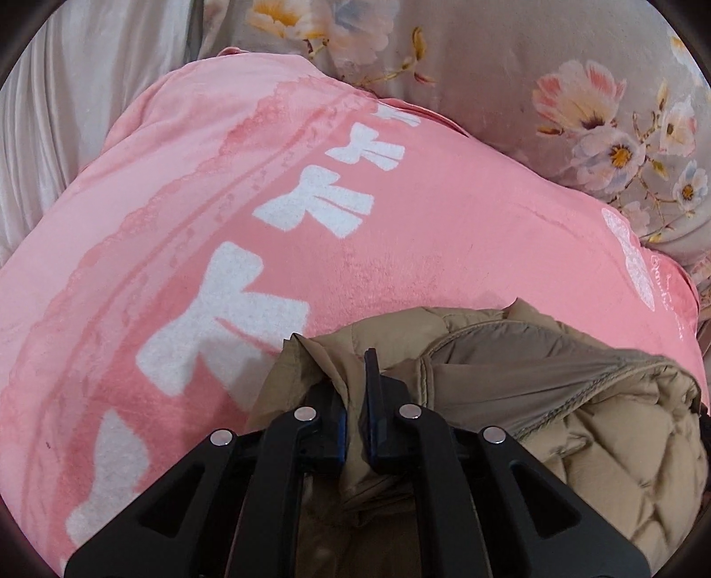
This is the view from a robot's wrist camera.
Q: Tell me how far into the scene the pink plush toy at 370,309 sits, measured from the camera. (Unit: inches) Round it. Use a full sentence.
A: I can't find the pink plush toy in this picture.
